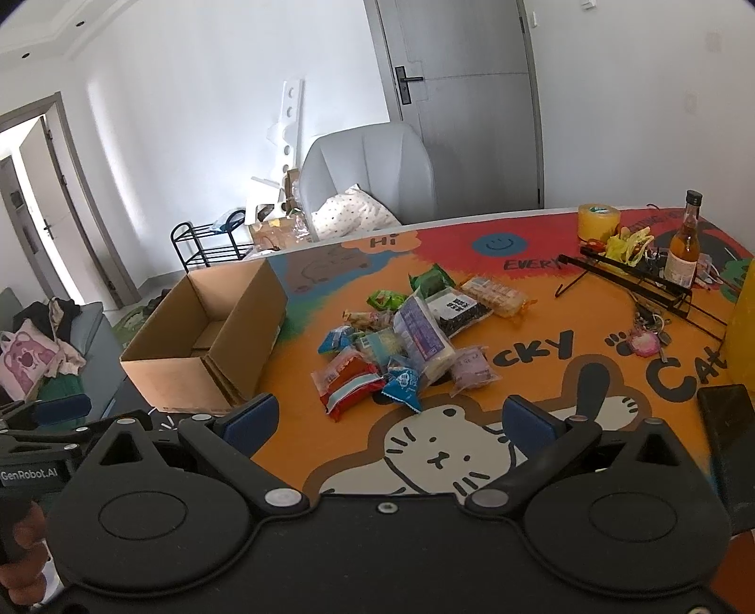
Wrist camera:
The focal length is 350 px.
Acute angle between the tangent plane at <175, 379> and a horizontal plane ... 87 deg
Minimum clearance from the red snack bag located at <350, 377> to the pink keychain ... 28.8 centimeters
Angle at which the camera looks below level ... 35 deg
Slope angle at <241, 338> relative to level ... 85 deg
